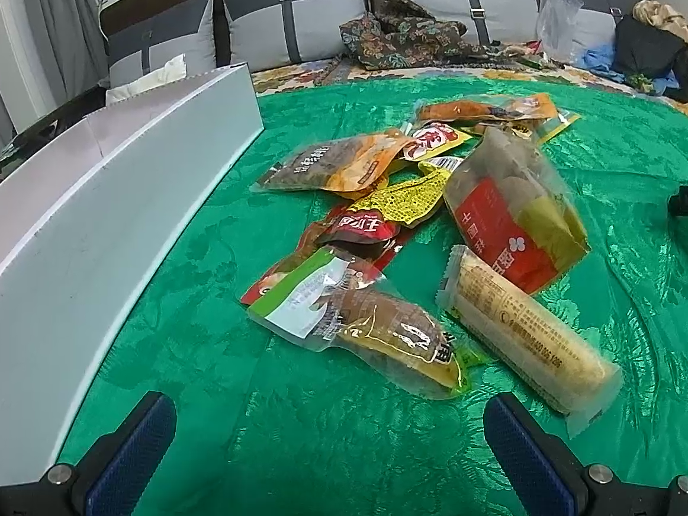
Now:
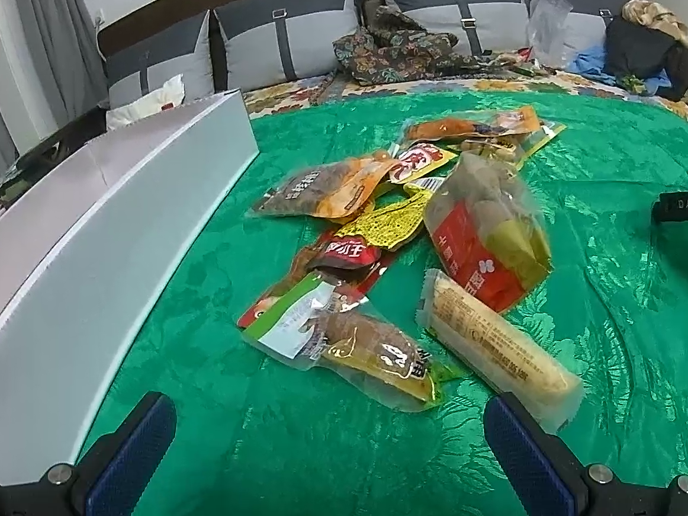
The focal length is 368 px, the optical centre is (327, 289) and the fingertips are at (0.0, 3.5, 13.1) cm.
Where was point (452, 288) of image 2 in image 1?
[480, 267]
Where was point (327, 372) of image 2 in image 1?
[344, 354]
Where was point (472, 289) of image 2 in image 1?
[500, 268]
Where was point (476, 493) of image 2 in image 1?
[503, 489]
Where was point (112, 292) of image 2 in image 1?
[106, 265]
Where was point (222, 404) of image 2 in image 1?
[225, 388]
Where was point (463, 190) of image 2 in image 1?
[490, 165]
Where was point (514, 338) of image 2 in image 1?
[548, 322]
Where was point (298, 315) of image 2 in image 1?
[308, 292]
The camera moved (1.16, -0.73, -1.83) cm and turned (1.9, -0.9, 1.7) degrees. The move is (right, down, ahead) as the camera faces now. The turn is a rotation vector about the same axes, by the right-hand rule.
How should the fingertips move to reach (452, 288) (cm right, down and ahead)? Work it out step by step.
Match in image 1: (480, 267)
Lens distortion: too large to triangulate
Depth by eye ≈ 18.8 cm
Right of the camera ≈ 6.7 cm
Down from the camera ≈ 0.0 cm
From the fingertips = (right, down, depth) - fingertips = (6.7, 0.0, 18.8) - (0.0, 3.5, 13.1) = (6.7, -3.5, 5.7) cm
Between the fingers? no
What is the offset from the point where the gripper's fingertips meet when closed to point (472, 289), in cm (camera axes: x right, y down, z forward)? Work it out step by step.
Match in image 1: (500, 268)
Lens distortion: too large to triangulate
Depth by eye ≈ 19.0 cm
Right of the camera ≈ 7.9 cm
Down from the camera ≈ 0.0 cm
From the fingertips = (right, down, depth) - fingertips = (7.9, 0.0, 19.0) - (0.0, 3.5, 13.1) = (7.9, -3.5, 5.9) cm
Between the fingers? no
